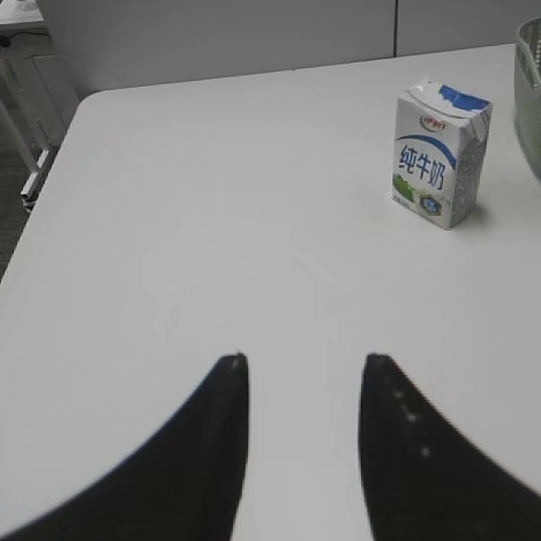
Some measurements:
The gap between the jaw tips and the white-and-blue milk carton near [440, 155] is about 13 inches.
